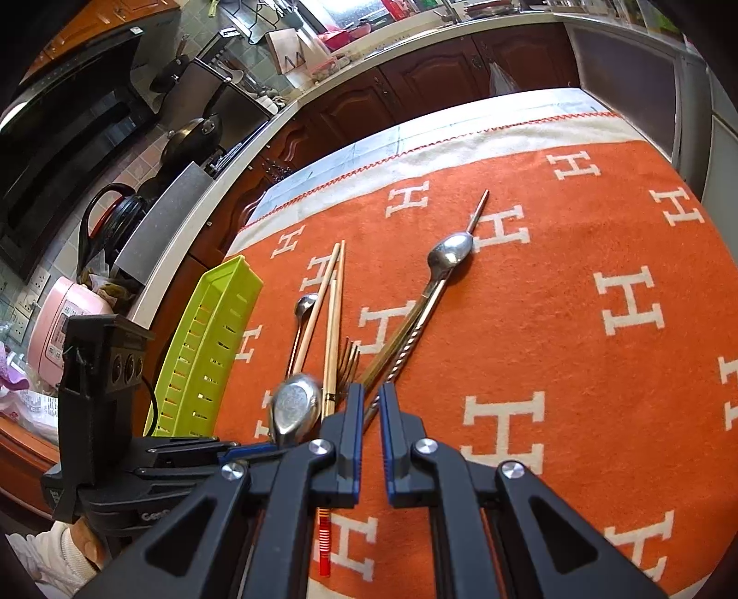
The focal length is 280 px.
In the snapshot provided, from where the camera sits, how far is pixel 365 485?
15.1cm

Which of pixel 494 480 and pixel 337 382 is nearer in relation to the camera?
pixel 494 480

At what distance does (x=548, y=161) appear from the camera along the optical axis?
0.198 metres

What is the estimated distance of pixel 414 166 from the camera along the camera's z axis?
297mm

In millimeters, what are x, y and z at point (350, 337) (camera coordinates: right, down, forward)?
(-15, 15, 217)

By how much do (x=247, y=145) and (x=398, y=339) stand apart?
777mm

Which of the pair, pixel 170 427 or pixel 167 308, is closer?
pixel 170 427

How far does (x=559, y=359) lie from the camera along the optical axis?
0.130 m

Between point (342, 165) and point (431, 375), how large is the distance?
38.8 centimetres

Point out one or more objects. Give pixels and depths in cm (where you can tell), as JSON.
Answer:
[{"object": "fork", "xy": [351, 364], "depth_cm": 20.2}, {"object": "green tray", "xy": [208, 341], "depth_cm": 25.9}, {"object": "pink rice cooker", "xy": [60, 318]}]

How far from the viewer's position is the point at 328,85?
0.791 m

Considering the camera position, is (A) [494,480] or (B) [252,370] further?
(B) [252,370]

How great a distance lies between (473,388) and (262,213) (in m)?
0.503

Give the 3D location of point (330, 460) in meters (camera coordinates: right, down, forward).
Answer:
(-0.012, 0.043, 0.078)

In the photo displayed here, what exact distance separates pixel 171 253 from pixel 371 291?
0.467m

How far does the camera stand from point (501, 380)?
5.65 inches

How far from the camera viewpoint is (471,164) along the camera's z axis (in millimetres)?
248

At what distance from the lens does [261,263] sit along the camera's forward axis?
370 millimetres
